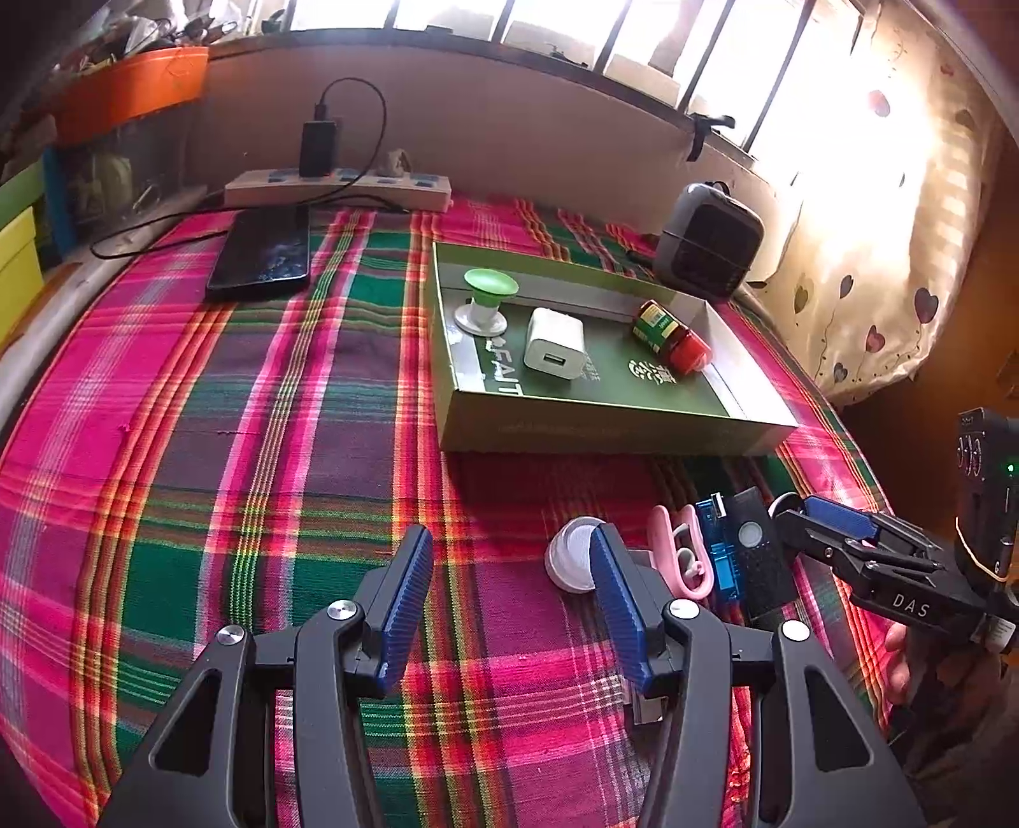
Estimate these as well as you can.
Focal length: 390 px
Q1. The location of the white charger near [553, 349]: how do I move the box near [592, 421] there, using the camera's left/right, up/down and forward/back?
A. left by 1 cm, down by 4 cm and forward by 4 cm
B. left by 1 cm, up by 4 cm and forward by 4 cm
A1. B

Q2. Is the white charger narrower than 7 cm or not?
A. No
B. Yes
A2. B

